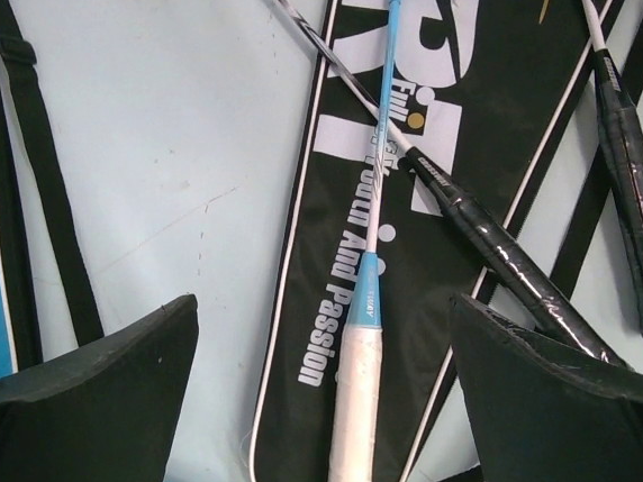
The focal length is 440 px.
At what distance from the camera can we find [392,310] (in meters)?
0.296

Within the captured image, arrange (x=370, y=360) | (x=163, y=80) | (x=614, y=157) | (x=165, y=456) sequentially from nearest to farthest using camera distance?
(x=165, y=456) < (x=370, y=360) < (x=614, y=157) < (x=163, y=80)

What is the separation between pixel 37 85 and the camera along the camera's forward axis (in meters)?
0.332

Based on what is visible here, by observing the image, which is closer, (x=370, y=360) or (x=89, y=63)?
(x=370, y=360)

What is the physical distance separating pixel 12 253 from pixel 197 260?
0.415 ft

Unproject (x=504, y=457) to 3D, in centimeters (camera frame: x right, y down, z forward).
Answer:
(4.4, 5.2, 10.2)

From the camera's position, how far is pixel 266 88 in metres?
0.331

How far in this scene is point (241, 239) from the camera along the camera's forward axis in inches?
12.45

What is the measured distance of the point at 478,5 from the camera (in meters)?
0.329

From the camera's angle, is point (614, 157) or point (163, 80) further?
point (163, 80)

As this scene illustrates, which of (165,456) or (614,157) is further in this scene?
(614,157)

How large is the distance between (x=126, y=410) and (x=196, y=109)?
275 mm

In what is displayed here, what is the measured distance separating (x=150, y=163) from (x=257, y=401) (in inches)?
7.36

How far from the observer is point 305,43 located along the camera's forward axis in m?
0.336

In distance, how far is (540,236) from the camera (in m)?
0.315

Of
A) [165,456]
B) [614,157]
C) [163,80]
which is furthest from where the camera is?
[163,80]

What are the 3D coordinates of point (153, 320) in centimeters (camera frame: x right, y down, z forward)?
(-4.5, 2.2, 11.8)

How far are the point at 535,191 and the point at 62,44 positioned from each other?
370mm

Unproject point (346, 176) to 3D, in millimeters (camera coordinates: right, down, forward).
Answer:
(18, -45, 311)

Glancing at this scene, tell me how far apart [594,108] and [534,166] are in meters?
0.070

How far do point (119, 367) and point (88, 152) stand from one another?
0.927 ft

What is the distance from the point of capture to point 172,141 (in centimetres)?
32.7

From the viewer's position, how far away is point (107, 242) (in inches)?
12.47
